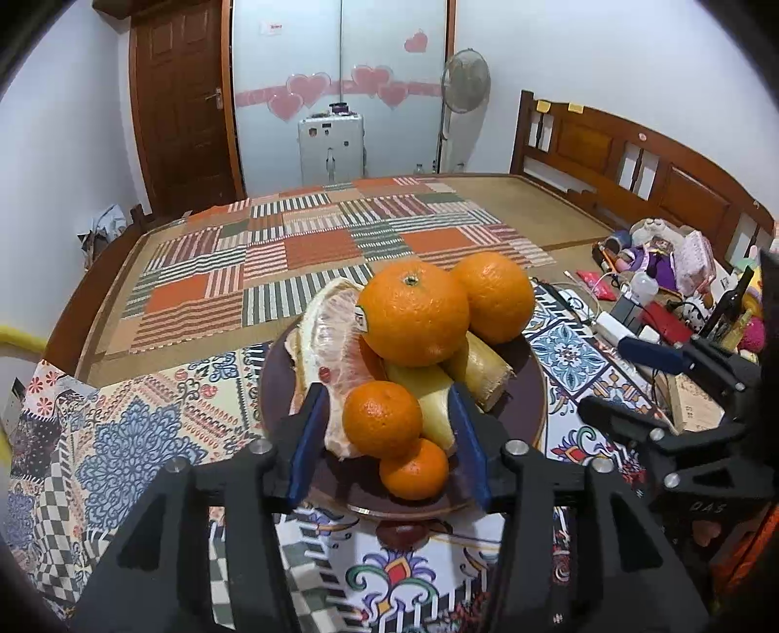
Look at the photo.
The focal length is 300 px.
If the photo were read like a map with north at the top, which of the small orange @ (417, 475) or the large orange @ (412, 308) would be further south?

The small orange.

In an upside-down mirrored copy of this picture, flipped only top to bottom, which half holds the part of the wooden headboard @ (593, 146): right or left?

Right.

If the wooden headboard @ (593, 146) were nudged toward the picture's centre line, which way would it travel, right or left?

Left.

